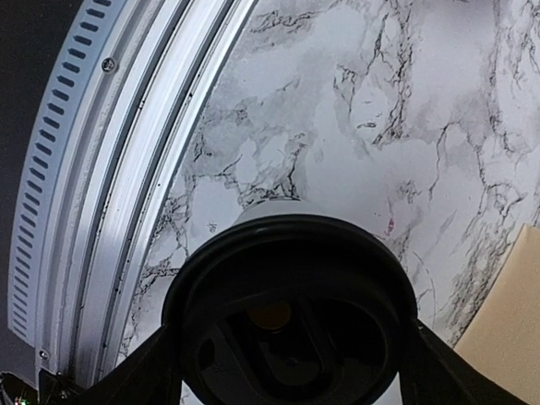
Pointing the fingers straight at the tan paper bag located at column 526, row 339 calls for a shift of 0.169 metres to the right and 0.085 metres down.
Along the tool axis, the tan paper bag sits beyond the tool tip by 0.034 metres.
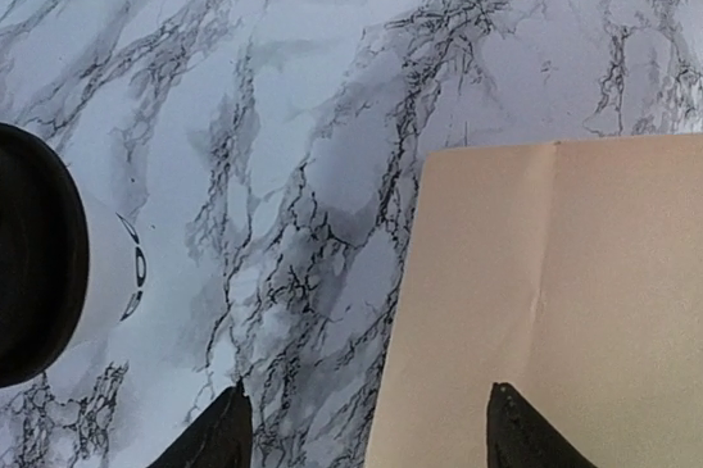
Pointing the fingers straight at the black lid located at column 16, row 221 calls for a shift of 0.100 metres to the left and 0.038 metres up.
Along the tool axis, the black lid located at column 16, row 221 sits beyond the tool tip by 0.020 metres.
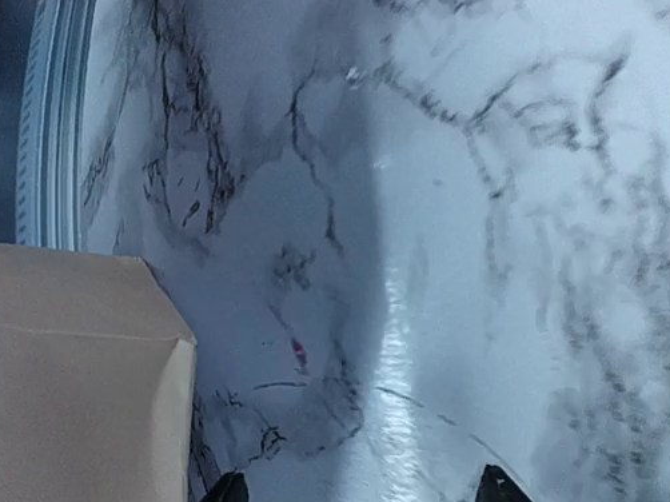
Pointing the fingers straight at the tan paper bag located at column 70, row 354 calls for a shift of 0.089 metres to the left and 0.010 metres up.
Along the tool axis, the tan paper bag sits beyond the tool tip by 0.035 metres.
